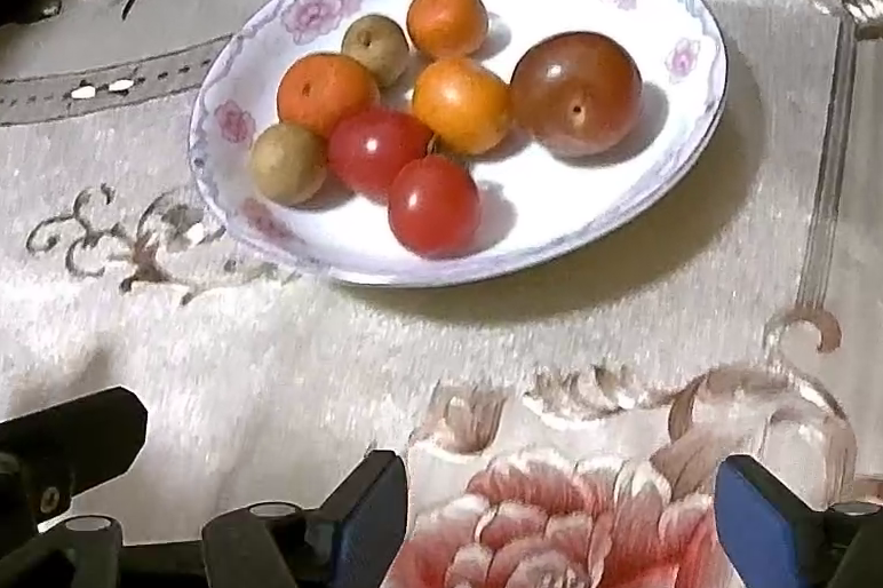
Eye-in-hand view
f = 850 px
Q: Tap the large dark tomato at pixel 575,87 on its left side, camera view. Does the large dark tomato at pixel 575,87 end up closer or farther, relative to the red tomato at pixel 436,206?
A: farther
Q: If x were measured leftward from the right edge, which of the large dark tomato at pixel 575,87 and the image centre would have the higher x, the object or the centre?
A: the centre
